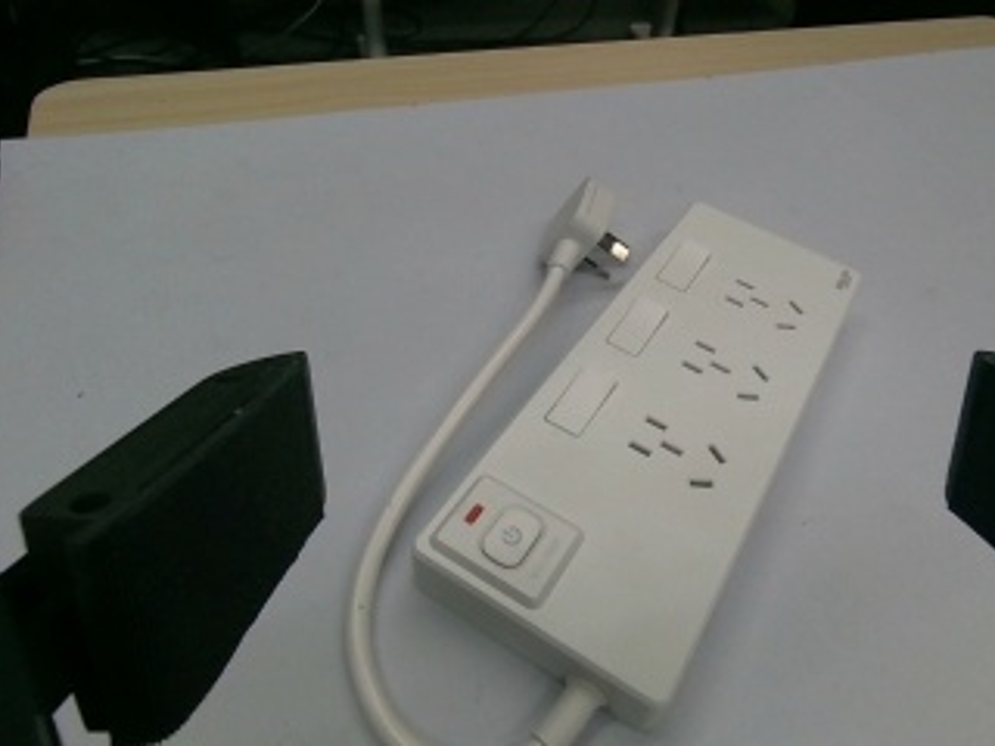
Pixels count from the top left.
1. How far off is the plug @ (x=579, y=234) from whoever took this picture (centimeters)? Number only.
29.2
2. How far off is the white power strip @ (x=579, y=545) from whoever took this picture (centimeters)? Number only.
20.5
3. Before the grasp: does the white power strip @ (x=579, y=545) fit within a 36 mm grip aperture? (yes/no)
No
